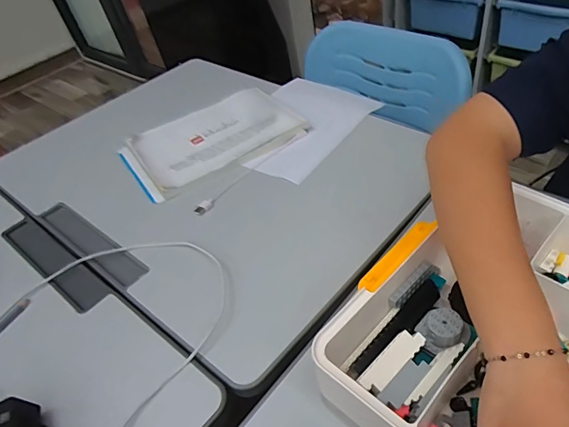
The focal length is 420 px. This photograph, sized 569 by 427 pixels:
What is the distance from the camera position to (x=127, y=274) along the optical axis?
1.808ft

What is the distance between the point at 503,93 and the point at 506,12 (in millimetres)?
1118

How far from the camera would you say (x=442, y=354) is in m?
0.354

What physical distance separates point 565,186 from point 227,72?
33.27 inches

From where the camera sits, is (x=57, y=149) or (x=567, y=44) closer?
(x=567, y=44)

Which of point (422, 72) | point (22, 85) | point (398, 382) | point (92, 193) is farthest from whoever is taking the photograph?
point (22, 85)

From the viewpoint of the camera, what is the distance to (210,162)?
27.20 inches

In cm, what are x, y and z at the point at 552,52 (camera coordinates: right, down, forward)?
(26.8, -15.9, 40.3)

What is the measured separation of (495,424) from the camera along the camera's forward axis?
26.5cm

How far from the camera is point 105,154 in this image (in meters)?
0.998

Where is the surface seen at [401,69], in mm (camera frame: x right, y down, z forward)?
(244, -291, 864)

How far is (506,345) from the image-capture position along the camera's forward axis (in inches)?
10.84

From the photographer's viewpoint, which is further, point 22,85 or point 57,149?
point 22,85

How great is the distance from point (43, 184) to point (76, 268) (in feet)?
1.380

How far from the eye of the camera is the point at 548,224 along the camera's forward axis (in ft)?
1.375

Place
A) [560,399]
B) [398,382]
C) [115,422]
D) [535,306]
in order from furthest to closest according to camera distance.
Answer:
[115,422], [398,382], [535,306], [560,399]

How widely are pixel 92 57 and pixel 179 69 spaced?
1.853 m

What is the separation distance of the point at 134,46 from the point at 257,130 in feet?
5.846

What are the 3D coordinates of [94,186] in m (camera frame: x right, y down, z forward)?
(-0.413, -0.053, 1.006)

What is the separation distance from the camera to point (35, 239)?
67.2 centimetres

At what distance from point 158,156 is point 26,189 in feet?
1.089

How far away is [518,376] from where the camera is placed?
0.865 feet

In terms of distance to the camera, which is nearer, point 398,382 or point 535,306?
point 535,306
